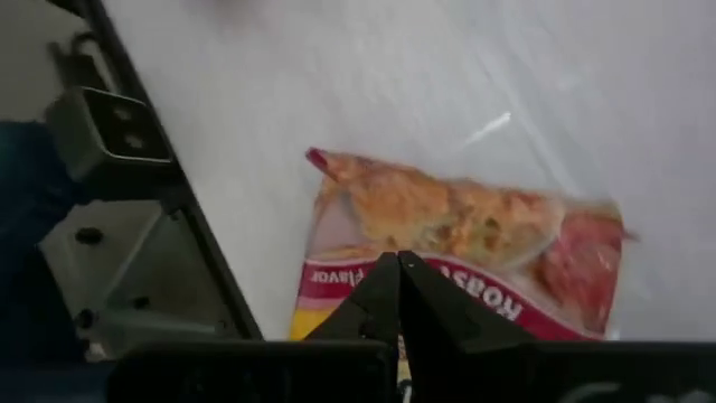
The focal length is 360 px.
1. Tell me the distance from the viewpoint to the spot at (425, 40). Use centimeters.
about 18.3 centimetres
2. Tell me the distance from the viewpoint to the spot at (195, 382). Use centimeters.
about 3.6 centimetres
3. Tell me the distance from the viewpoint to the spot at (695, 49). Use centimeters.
about 15.6 centimetres
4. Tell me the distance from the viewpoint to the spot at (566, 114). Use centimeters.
about 16.8 centimetres
